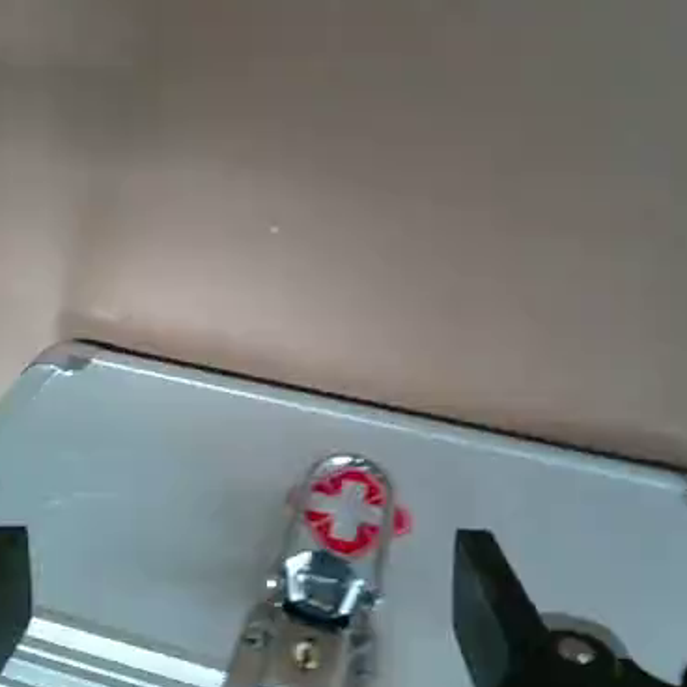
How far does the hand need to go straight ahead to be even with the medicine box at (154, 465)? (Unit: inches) I'd say 2.5 in.
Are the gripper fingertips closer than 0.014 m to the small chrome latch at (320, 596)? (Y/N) N.
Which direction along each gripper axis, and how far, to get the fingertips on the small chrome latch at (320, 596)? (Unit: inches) It's 0.6 in right, 0.8 in down and 0.6 in forward.
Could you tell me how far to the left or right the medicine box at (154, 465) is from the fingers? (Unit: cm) Roughly 3.3 cm left.
